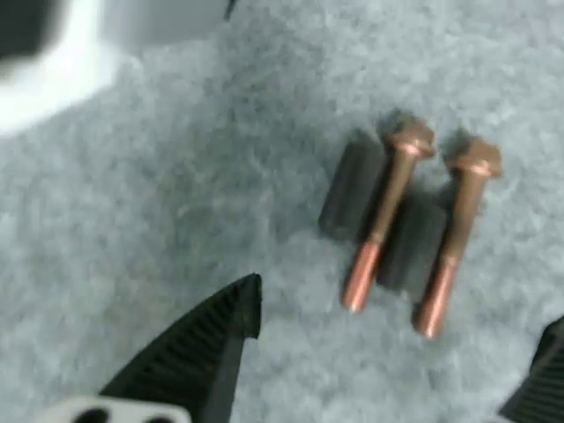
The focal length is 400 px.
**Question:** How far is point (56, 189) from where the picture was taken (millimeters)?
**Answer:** Roughly 162mm from the viewpoint.

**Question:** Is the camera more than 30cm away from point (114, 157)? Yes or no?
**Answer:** no

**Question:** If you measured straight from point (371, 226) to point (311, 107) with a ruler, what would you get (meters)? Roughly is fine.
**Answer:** Close to 0.06m.

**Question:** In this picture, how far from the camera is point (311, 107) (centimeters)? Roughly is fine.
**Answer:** Close to 16cm.

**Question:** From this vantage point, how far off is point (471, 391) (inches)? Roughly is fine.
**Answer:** About 6in from the camera.

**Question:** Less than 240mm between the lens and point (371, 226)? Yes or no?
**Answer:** yes

